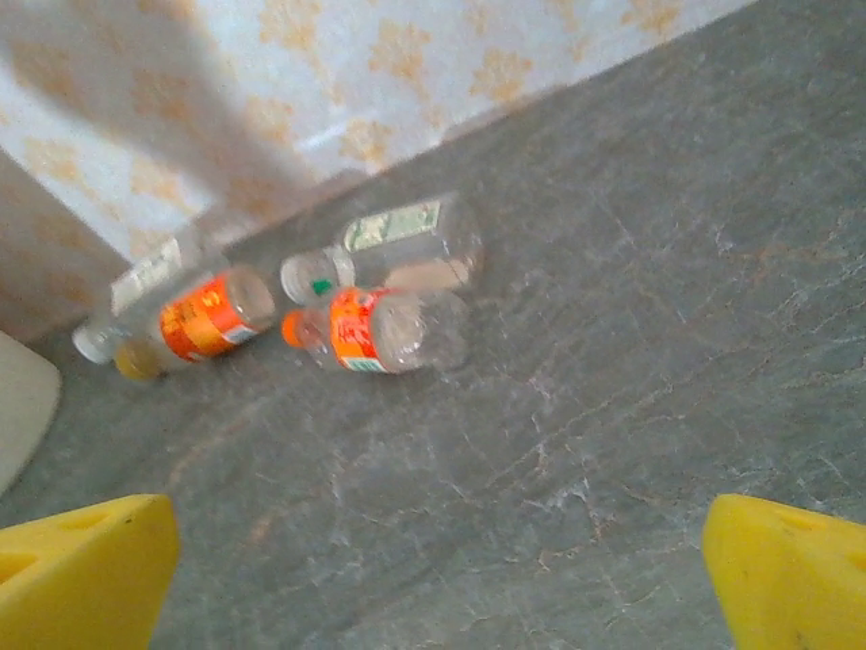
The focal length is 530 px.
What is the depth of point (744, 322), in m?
0.289
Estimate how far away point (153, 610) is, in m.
0.087
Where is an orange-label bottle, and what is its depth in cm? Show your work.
Location: (199, 325)
Edges: (188, 295), (220, 353)
Span in the image = √((220 - 188)² + (353 - 295)²) = 66 px
Actual span ≈ 5.5 cm
Depth = focal length · actual span / span in the image = 530 · 5.5 / 66 = 44.2 cm
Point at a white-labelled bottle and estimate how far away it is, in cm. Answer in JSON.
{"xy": [422, 244], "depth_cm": 36.1}
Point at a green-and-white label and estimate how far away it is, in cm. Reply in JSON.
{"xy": [371, 230], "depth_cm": 38.7}
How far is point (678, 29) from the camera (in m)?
0.461
